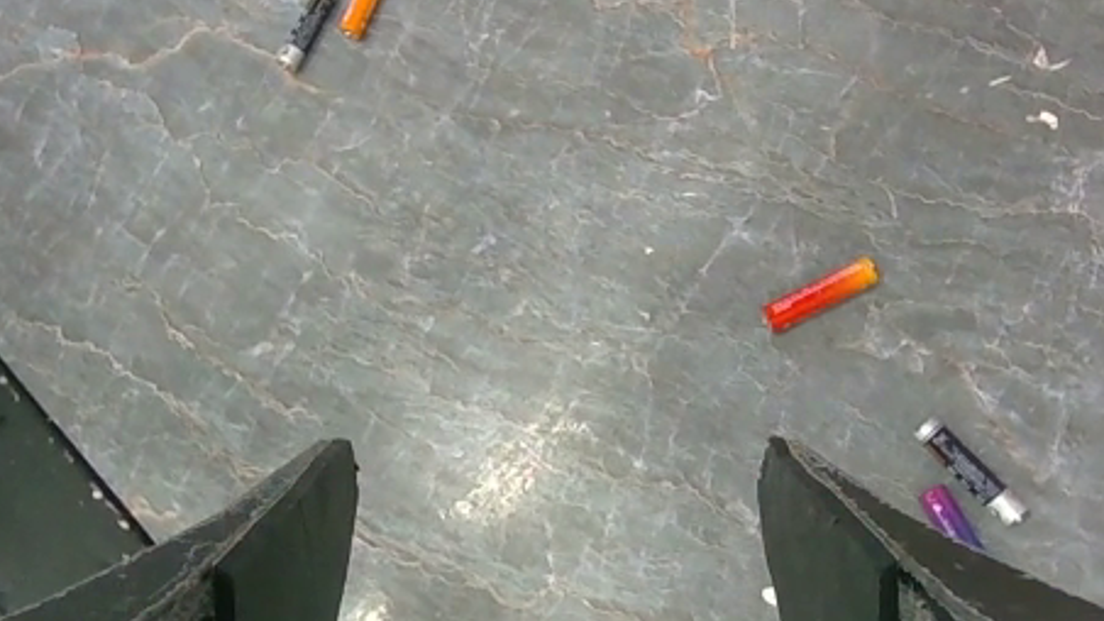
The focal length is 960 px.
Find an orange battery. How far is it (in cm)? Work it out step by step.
Pixel: (860, 275)
Edge pixels: (767, 321), (874, 269)
Size in the image = sqrt((874 - 767)^2 + (321 - 269)^2) = 119 px
True size ≈ 4.3 cm
Depth = focal length * true size / size in the image = 960 * 4.3 / 119 = 34.7 cm
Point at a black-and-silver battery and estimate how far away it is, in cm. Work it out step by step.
Pixel: (939, 438)
Edge pixels: (923, 424), (1020, 521)
Size in the image = sqrt((1020 - 923)^2 + (521 - 424)^2) = 137 px
True size ≈ 4.3 cm
Depth = focal length * true size / size in the image = 960 * 4.3 / 137 = 30.1 cm
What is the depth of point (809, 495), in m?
0.12
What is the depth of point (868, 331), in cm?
34.5
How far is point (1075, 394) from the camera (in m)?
0.33
